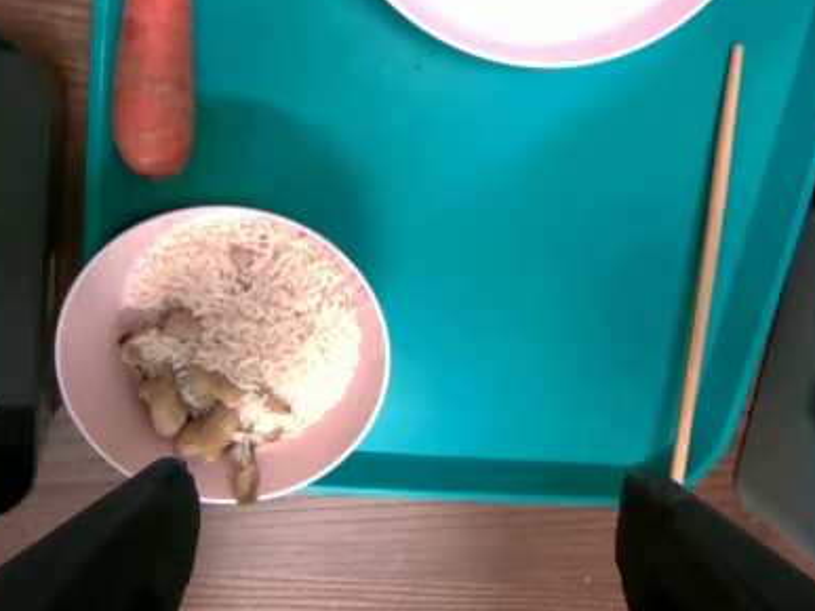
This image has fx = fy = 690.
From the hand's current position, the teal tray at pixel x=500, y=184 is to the right.
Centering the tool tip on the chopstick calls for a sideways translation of 13.7 cm to the right.
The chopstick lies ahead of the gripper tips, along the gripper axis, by 21.1 cm.
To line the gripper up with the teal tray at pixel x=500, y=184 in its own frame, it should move 3.9 cm to the right and 3.1 cm down.
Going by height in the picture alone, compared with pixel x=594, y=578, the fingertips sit higher.
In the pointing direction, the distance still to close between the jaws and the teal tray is 20.8 cm.
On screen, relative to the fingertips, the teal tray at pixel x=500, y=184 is higher.
